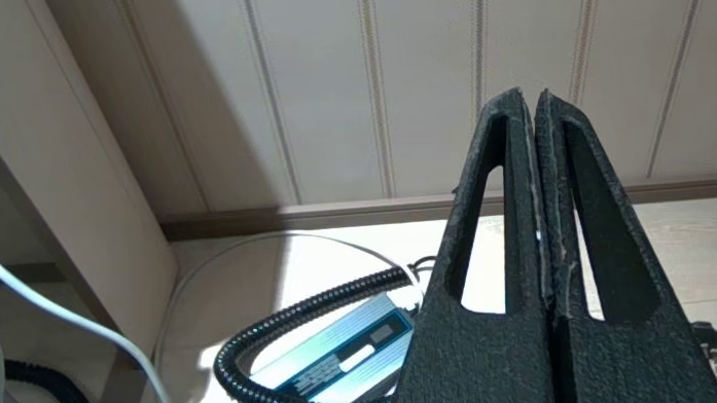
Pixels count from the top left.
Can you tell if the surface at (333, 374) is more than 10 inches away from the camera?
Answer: yep
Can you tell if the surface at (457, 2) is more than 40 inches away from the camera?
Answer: nope
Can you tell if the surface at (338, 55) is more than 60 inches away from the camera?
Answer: nope
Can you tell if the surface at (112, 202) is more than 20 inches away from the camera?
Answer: yep
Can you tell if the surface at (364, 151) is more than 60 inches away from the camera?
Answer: nope
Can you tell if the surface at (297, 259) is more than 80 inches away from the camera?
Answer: nope
